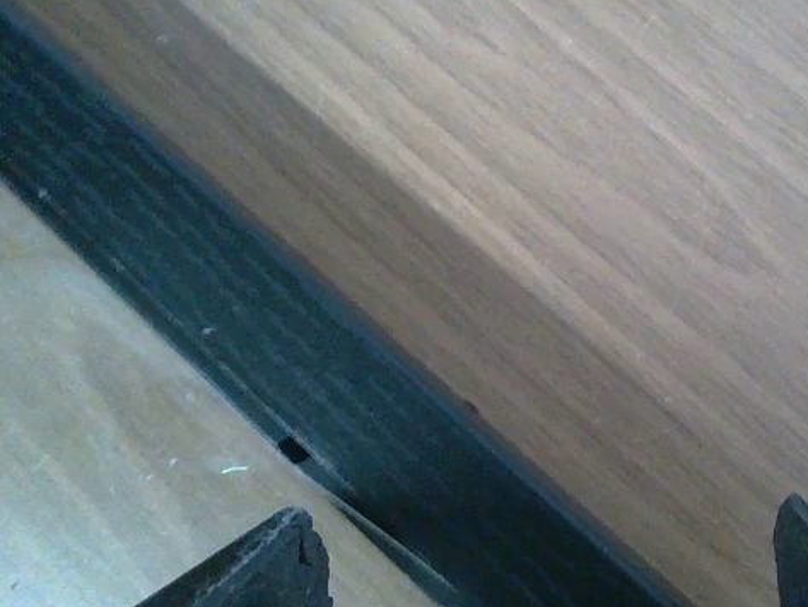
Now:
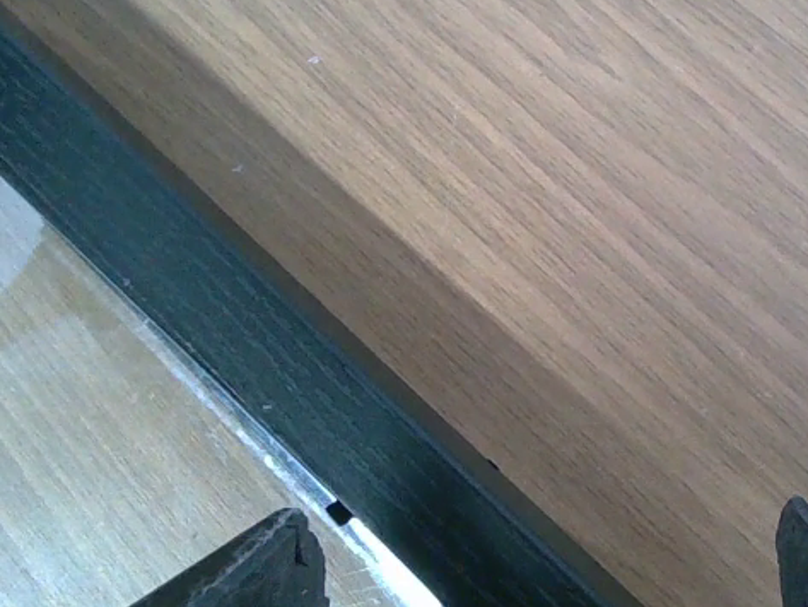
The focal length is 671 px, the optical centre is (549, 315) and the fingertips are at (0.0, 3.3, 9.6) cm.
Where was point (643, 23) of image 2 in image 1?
out of view
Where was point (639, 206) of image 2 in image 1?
[525, 193]
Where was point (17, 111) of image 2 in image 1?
out of view
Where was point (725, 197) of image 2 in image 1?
[619, 181]
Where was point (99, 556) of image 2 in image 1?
out of view
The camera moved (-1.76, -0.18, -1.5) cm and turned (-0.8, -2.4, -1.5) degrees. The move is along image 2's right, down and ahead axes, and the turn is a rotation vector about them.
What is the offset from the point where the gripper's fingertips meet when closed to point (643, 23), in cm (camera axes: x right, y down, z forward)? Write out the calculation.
Same point in image 1: out of view, so can't triangulate
Estimated depth ≈ 14.8 cm
Right of the camera = (x - centre x) * depth / focal length = (643 - 549) * 14.8 / 671 = 2.1 cm
Down from the camera = (y - centre y) * depth / focal length = (23 - 315) * 14.8 / 671 = -6.4 cm
From the fingertips = (right, down, depth) - fingertips = (2.1, -6.4, 14.8) - (0.0, 3.3, 9.6) = (2.1, -9.7, 5.2) cm
Between the fingers? no
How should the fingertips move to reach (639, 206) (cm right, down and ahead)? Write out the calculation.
Same point in image 1: (525, 193)
Lens distortion: small
Corrected for the turn = (525, 193) rotated by (0.8, 2.4, 1.5) degrees = (556, 183)
Disparity in x = 556 - 639 = -83 px
Pixels from centre = 556 - 549 = 7 px
Depth = (focal length * move right - pixels from centre * move ahead) / disparity = (671 * (-1.76) - 7 * (-1.5)) / (-83) = (-1180.96 - (-10.5)) / (-83) = -1170.46 / (-83) = 14.1 cm
Right of the camera = (x - centre x) * depth / focal length = (639 - 549) * 14.1 / 671 = 1.9 cm
Down from the camera = (y - centre y) * depth / focal length = (206 - 315) * 14.1 / 671 = -2.3 cm
From the fingertips = (right, down, depth) - fingertips = (1.9, -2.3, 14.1) - (0.0, 3.3, 9.6) = (1.9, -5.6, 4.5) cm
Between the fingers? no
